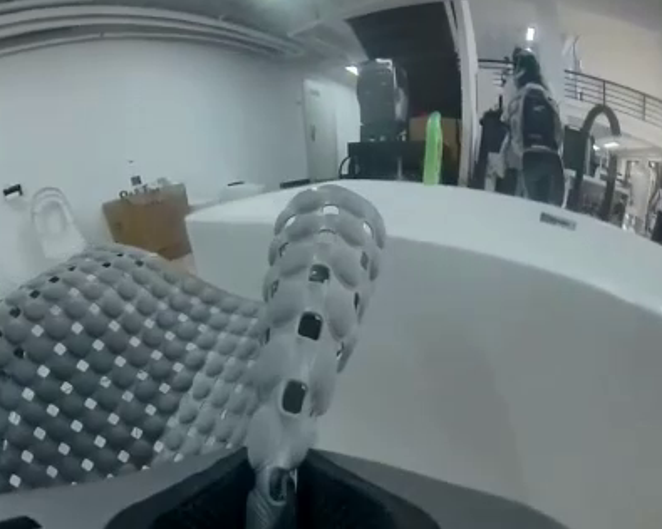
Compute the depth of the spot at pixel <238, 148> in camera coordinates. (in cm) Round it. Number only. 389
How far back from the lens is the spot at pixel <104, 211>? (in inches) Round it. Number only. 83
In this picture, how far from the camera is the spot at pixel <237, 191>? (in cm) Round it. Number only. 353
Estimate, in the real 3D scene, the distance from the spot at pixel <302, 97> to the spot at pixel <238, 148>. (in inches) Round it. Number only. 87
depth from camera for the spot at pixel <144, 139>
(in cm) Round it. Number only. 253
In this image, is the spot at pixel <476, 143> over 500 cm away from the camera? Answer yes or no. no
